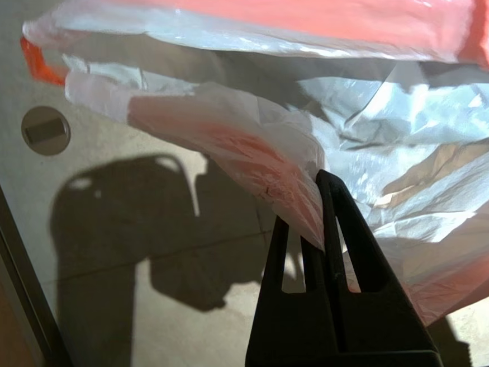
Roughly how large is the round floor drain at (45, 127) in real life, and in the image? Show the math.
Physical size ~ 6.0 cm
Edges: (45, 106), (45, 155)
Apparent size = 155 - 106 = 49 px
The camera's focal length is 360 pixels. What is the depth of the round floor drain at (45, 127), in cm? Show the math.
Distance from the camera = focal length * physical size / apparent size = 360 * 6.0 / 49 = 44.1 cm
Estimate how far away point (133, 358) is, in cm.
50.3
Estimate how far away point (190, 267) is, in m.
0.473
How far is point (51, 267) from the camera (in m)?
0.483
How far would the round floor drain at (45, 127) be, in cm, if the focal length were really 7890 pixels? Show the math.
Distance from the camera = focal length * physical size / apparent size = 7890 * 6.0 / 49 = 966.1 cm
